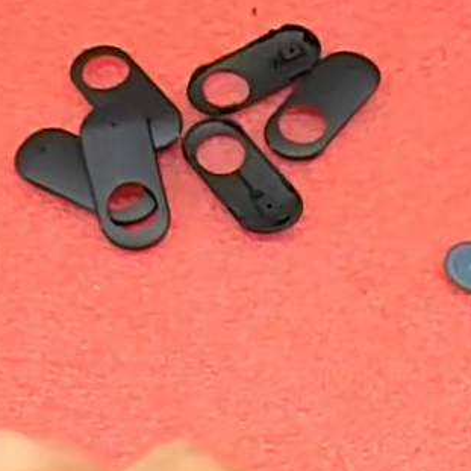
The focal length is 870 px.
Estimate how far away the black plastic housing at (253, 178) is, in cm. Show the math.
Edges: (196, 122), (286, 229)
Actual size ≈ 2.9 cm
Size in the image = sqrt((286 - 196)^2 + (229 - 122)^2) = 140 px
Distance = focal length * actual size / size in the image = 870 * 2.9 / 140 = 18.0 cm
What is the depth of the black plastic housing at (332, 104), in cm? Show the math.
Edges: (365, 56), (278, 156)
Actual size ≈ 2.8 cm
Size in the image = sqrt((365 - 278)^2 + (156 - 56)^2) = 133 px
Distance = focal length * actual size / size in the image = 870 * 2.8 / 133 = 18.3 cm
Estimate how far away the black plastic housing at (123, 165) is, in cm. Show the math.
Edges: (112, 109), (141, 249)
Actual size ≈ 2.9 cm
Size in the image = sqrt((141 - 112)^2 + (249 - 109)^2) = 143 px
Distance = focal length * actual size / size in the image = 870 * 2.9 / 143 = 17.6 cm
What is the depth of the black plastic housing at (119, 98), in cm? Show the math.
Edges: (82, 50), (171, 145)
Actual size ≈ 2.8 cm
Size in the image = sqrt((171 - 82)^2 + (145 - 50)^2) = 130 px
Distance = focal length * actual size / size in the image = 870 * 2.8 / 130 = 18.7 cm
